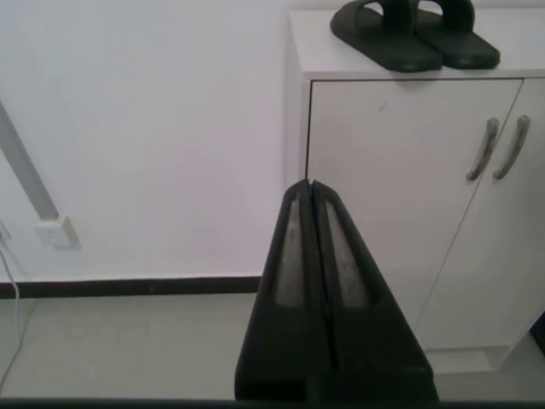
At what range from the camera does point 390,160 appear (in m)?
0.46

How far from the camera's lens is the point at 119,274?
37.22 inches

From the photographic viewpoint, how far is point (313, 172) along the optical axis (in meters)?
0.45

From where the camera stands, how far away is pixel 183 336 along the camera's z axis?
0.92 metres

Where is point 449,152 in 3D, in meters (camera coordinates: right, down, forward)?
(0.221, -0.065, 0.454)

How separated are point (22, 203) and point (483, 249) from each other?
90.7 centimetres

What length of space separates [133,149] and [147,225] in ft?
0.65

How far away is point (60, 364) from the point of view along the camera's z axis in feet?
2.85

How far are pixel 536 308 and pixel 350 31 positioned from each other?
24.91 inches

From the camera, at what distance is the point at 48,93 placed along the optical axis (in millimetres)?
649

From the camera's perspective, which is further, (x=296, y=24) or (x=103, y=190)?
(x=103, y=190)

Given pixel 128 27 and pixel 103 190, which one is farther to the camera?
pixel 103 190

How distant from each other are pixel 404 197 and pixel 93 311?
0.85 metres

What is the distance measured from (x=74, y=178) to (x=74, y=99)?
0.18m

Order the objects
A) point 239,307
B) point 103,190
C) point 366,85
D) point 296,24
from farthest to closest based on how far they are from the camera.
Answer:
point 239,307, point 103,190, point 296,24, point 366,85

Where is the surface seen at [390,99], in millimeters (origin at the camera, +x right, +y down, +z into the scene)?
(130, -116, 403)

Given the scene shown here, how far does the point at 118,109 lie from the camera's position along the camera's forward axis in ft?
2.21

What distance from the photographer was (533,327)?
3.008 ft

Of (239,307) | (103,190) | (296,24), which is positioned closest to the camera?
(296,24)

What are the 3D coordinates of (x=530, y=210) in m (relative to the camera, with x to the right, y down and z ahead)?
(0.380, 0.009, 0.527)

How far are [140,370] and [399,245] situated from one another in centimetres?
67.6

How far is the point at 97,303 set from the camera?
975 mm
